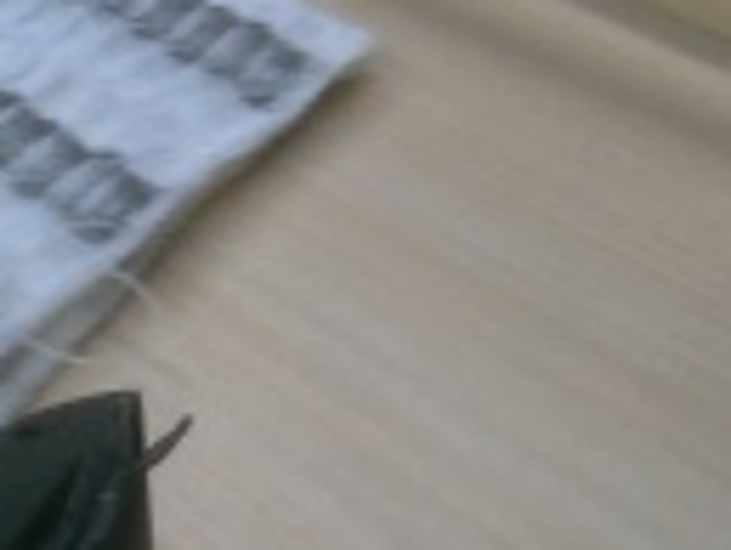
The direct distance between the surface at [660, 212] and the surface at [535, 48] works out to 4.3 centimeters.
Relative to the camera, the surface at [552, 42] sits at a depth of 21.7 centimeters.
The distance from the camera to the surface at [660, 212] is 18.9 centimeters.
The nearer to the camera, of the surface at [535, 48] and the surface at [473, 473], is the surface at [473, 473].
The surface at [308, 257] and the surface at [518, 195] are 3.4 centimeters apart.
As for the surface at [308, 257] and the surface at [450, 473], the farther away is the surface at [308, 257].
